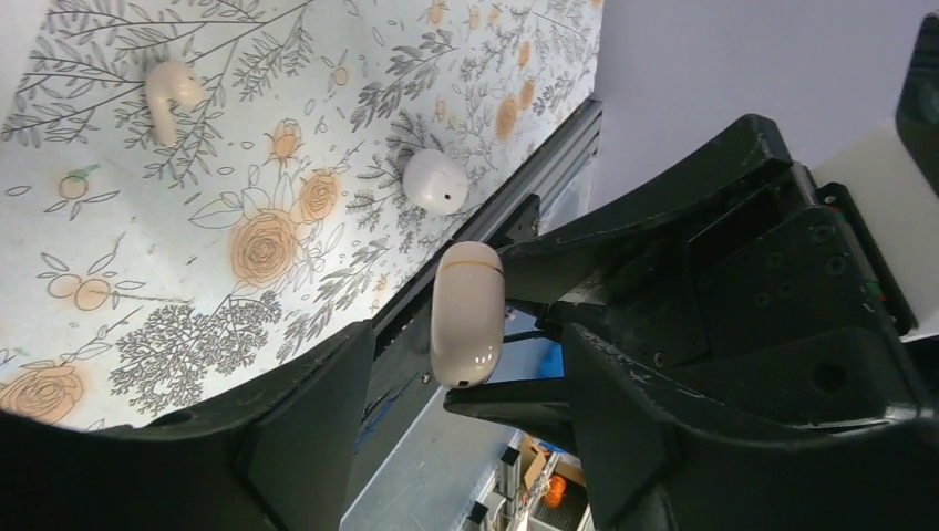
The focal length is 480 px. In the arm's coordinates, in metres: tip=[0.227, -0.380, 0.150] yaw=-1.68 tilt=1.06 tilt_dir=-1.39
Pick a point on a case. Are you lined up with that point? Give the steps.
Case: pixel (466, 314)
Where the gripper would land if lowered vertically: (464, 330)
Offset right in the image ≈ -0.001 m
Offset up in the image ≈ 0.008 m
Image right, in the arm's axes = (cos(yaw), sin(yaw)) = (cos(-1.68), sin(-1.68)) = (-0.109, -0.994)
Image up, in the arm's axes = (-sin(yaw), cos(yaw)) = (0.994, -0.109)
Move = offset right × image right + offset up × image up = -0.001 × (-0.109, -0.994) + 0.008 × (0.994, -0.109) = (0.008, 0.000) m
Target = tip + move = (0.227, -0.380) + (0.008, 0.000) = (0.235, -0.380) m
Distance to move = √(0.008² + 0.000²) = 0.008 m
Lined up (within 0.02 m)? 0.008 < 0.02, so yes
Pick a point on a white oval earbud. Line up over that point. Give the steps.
White oval earbud: pixel (435, 183)
Where the gripper would land if lowered vertically: (464, 330)
Offset right in the image ≈ 0.148 m (measured parallel to the ground, though from here the point appears left of the landing spot)
Offset up in the image ≈ -0.037 m (measured parallel to the ground, though from here the point appears above the landing spot)
Image right, in the arm's axes = (cos(yaw), sin(yaw)) = (cos(-1.68), sin(-1.68)) = (-0.109, -0.994)
Image up, in the arm's axes = (-sin(yaw), cos(yaw)) = (0.994, -0.109)
Move = offset right × image right + offset up × image up = 0.148 × (-0.109, -0.994) + (-0.037) × (0.994, -0.109) = (-0.053, -0.143) m
Target = tip + move = (0.227, -0.380) + (-0.053, -0.143) = (0.174, -0.523) m
Distance to move = √((-0.053)² + (-0.143)²) = 0.153 m
Lined up already (within 0.02 m)? 0.153 ≥ 0.02, so no
